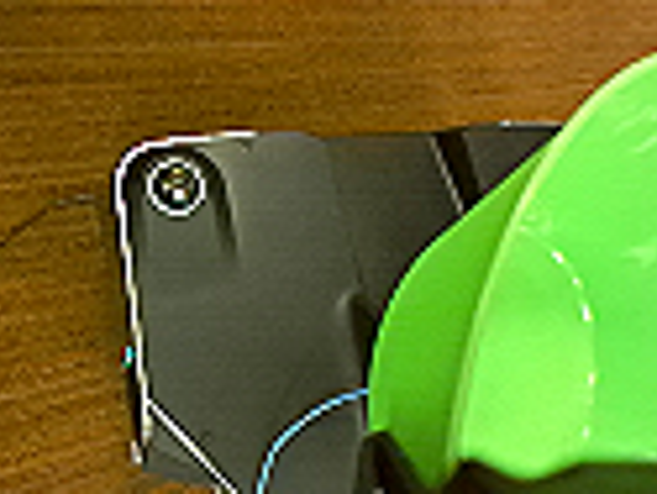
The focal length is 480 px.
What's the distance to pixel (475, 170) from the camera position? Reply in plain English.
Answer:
Roughly 59.8 centimetres.
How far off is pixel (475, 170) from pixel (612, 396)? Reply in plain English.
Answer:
Just about 45.3 centimetres.
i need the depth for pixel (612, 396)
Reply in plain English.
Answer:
Roughly 17.8 centimetres from the viewpoint.
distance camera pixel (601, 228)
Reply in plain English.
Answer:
That's 17.1 centimetres.
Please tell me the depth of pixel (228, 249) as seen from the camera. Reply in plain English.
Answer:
46.6 centimetres, roughly.
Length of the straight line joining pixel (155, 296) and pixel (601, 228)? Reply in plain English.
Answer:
About 36.9 centimetres apart.
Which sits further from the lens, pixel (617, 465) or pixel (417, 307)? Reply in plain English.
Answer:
Pixel (417, 307) is more distant.
